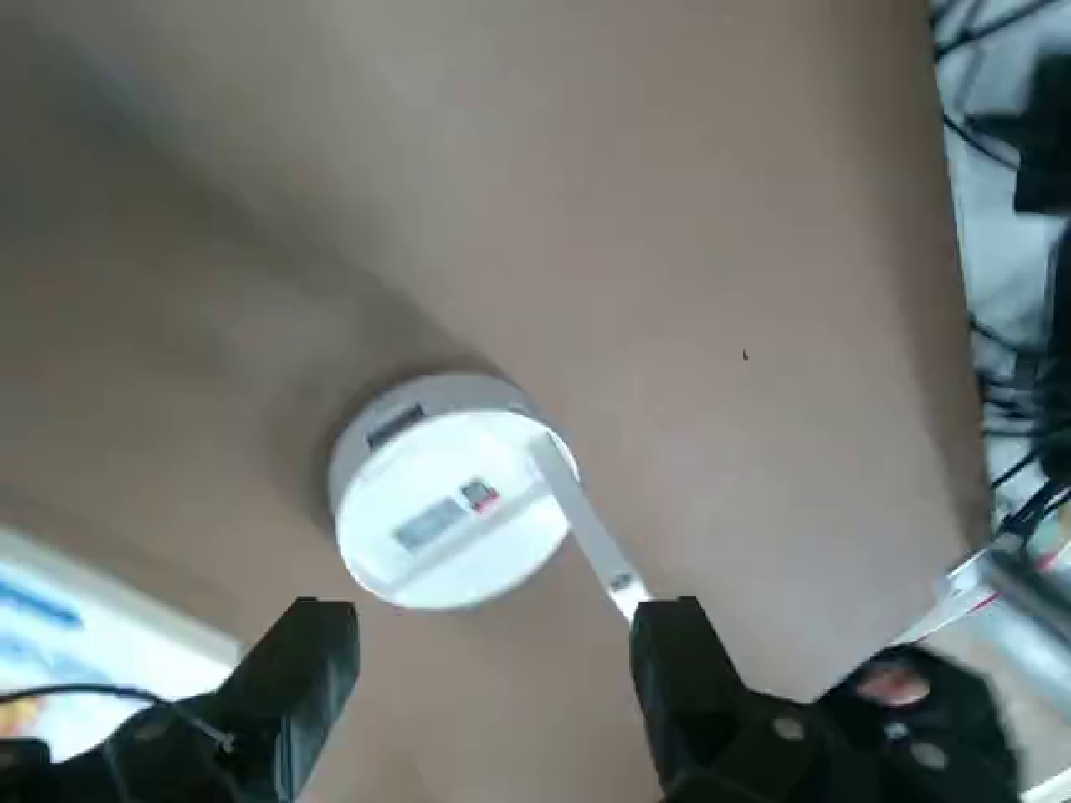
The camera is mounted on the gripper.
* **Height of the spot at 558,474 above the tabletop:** 63 mm.
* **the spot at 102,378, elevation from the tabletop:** 0 mm.
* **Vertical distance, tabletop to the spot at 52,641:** 16 mm.
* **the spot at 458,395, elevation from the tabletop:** 21 mm.
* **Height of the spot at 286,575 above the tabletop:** 0 mm.
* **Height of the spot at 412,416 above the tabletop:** 26 mm.
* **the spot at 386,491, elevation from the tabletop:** 36 mm.
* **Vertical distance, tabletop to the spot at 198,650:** 16 mm.
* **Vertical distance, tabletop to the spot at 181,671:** 17 mm.
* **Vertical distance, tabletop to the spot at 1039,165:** 17 mm.
